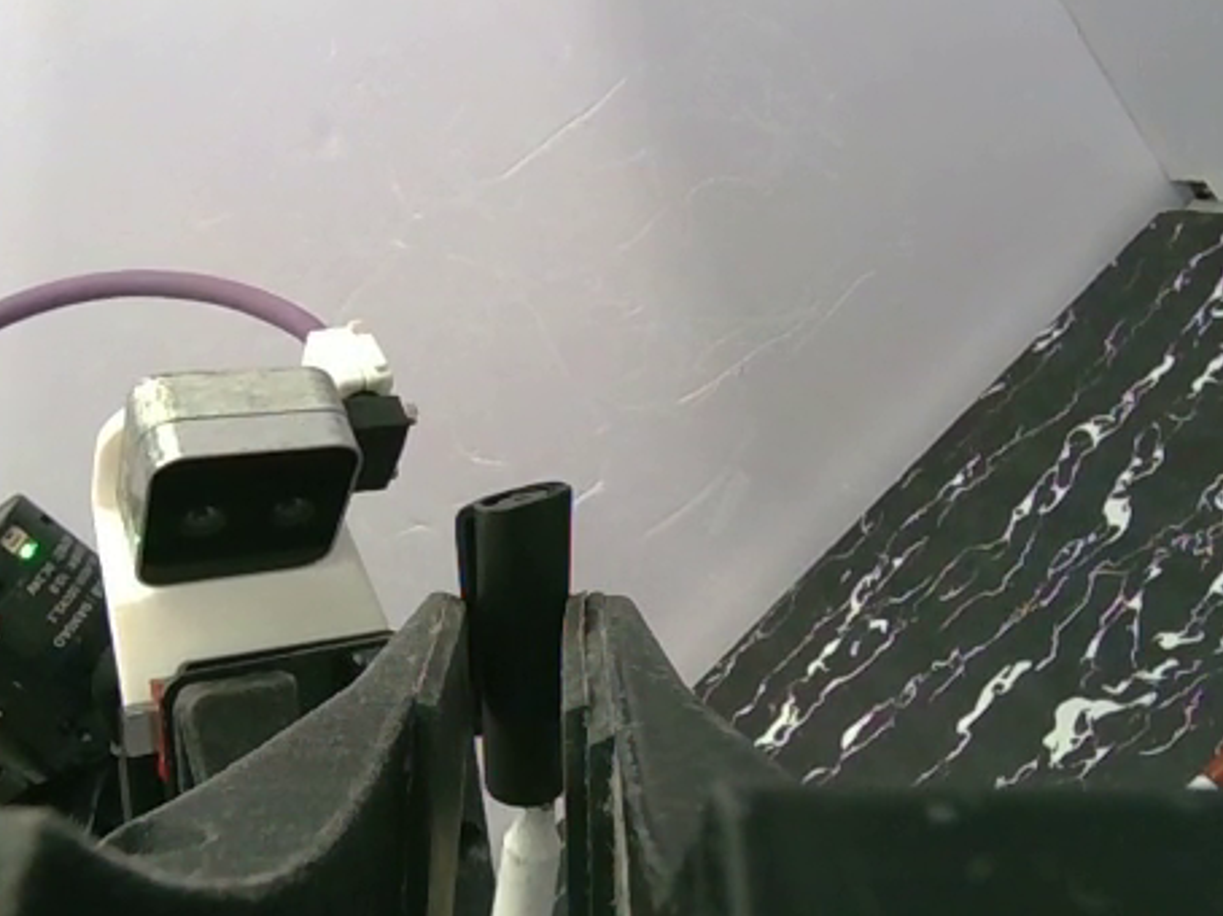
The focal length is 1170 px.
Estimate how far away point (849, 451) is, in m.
0.824
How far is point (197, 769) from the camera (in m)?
0.219
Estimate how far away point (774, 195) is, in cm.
76.2
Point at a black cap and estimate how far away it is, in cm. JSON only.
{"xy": [515, 521], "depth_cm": 14.3}
